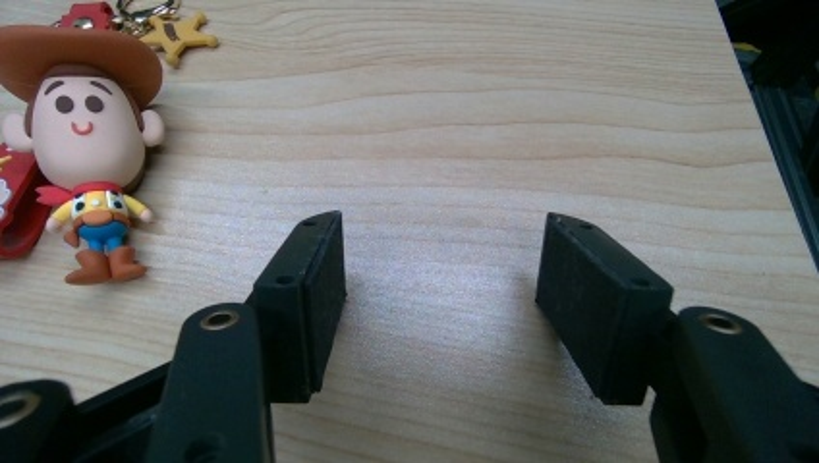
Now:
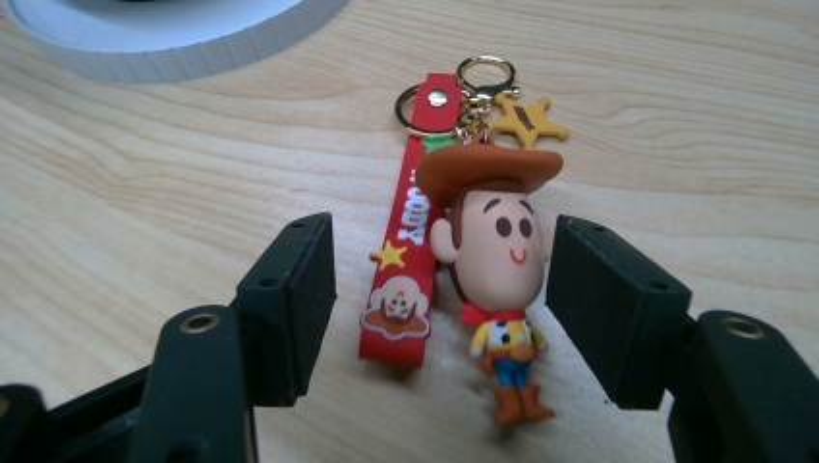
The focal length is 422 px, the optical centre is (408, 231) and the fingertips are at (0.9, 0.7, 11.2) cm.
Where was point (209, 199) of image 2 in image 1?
out of view
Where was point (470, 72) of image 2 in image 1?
[134, 4]
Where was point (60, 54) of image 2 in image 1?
out of view
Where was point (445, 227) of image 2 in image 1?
[16, 119]
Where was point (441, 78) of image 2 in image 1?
[87, 7]
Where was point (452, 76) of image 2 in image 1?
[100, 4]
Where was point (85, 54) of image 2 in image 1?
out of view
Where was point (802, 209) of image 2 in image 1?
[415, 68]
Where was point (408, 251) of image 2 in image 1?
[12, 158]
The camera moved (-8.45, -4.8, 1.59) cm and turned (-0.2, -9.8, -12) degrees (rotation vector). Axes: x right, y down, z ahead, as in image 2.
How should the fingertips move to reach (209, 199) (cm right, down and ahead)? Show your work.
Match in image 1: out of view, so can't triangulate
Estimated depth ≈ 14.4 cm
Right of the camera = (x - centre x) · depth / focal length = (209 - 408) · 14.4 / 422 = -6.8 cm
Down from the camera = (y - centre y) · depth / focal length = (199 - 231) · 14.4 / 422 = -1.1 cm
From the fingertips = (right, down, depth) - fingertips = (-6.8, -1.1, 14.4) - (0.9, 0.7, 11.2) = (-7.7, -1.8, 3.2) cm
Between the fingers? no
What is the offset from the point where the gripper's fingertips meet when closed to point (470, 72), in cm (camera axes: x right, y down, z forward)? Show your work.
Match in image 1: (134, 4)
Lens distortion: small
With the camera's turn undone = (134, 4) rotated by (0.2, 9.8, 12) degrees = (274, -21)
Parallax in x = 274 - 470 = -196 px
Pixels from centre = 274 - 408 = -134 px
Depth = (focal length · move right - pixels from centre · move ahead) / parallax = (422 · (-8.45) - (-134) · 1.59) / (-196) = (-3565.9 - (-213.06)) / (-196) = -3352.84 / (-196) = 17.1 cm
Right of the camera = (x - centre x) · depth / focal length = (470 - 408) · 17.1 / 422 = 2.5 cm
Down from the camera = (y - centre y) · depth / focal length = (72 - 231) · 17.1 / 422 = -6.4 cm
From the fingertips = (right, down, depth) - fingertips = (2.5, -6.4, 17.1) - (0.9, 0.7, 11.2) = (1.6, -7.1, 5.9) cm
Between the fingers? no
